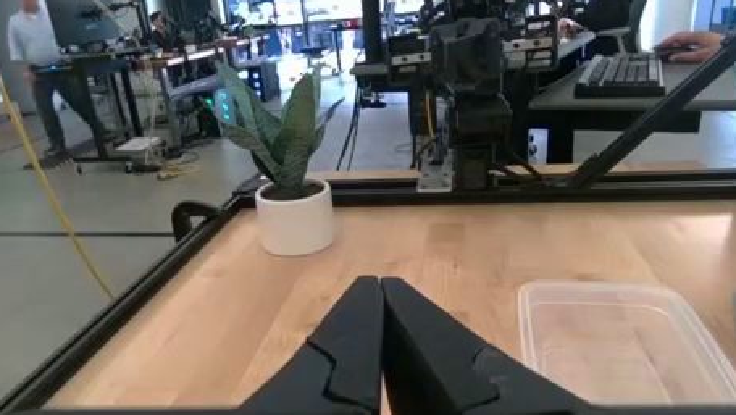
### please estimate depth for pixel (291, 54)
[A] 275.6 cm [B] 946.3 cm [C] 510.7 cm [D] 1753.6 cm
[C] 510.7 cm

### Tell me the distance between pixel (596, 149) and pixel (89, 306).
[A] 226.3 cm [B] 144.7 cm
[A] 226.3 cm

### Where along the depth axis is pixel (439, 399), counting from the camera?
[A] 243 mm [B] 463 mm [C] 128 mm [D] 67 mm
[D] 67 mm

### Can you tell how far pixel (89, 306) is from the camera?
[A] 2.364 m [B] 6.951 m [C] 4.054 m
[A] 2.364 m

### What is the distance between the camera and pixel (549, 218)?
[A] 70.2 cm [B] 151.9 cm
[A] 70.2 cm

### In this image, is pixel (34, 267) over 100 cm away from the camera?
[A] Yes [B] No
[A] Yes

